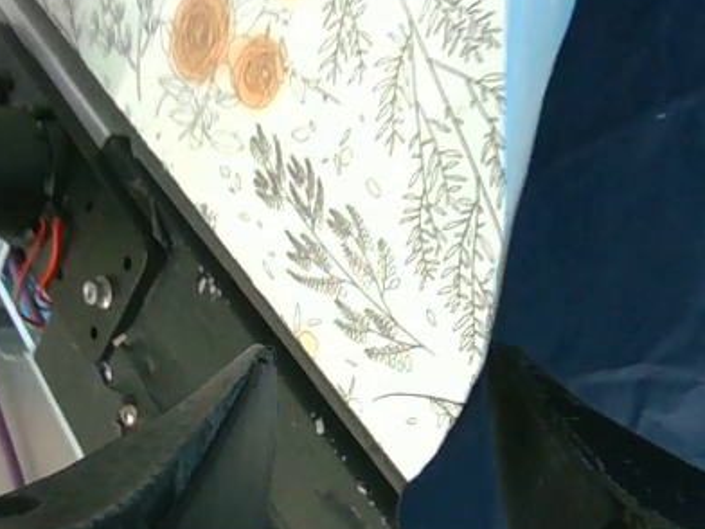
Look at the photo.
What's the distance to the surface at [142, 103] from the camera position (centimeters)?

34.0 cm

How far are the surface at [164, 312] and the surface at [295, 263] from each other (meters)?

0.079 m

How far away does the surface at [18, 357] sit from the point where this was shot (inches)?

16.1 in

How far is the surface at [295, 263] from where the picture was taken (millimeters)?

277 mm

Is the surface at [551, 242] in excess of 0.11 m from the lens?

Yes

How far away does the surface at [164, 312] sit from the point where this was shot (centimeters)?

32.7 cm

